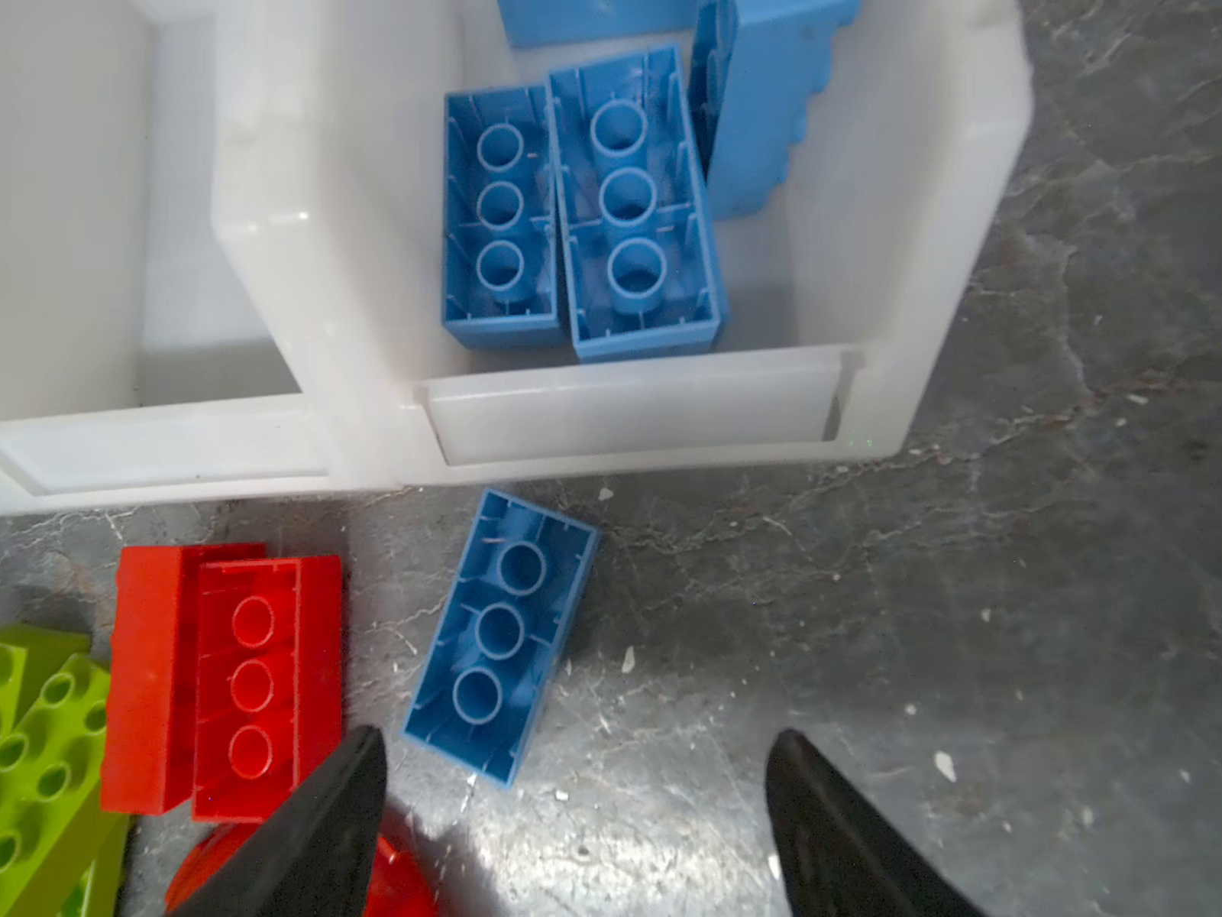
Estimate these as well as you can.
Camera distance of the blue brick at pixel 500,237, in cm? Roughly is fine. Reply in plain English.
The blue brick at pixel 500,237 is at a depth of 14 centimetres.
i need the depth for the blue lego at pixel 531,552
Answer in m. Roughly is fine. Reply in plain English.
The camera sees the blue lego at pixel 531,552 at a depth of 0.14 metres.
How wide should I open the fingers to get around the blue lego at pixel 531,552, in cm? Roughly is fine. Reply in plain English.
A gripper closing on the blue lego at pixel 531,552 needs an opening of about 3 centimetres.
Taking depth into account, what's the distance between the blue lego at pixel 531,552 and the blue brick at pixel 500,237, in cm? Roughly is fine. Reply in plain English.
The blue lego at pixel 531,552 and the blue brick at pixel 500,237 are 8 centimetres apart.
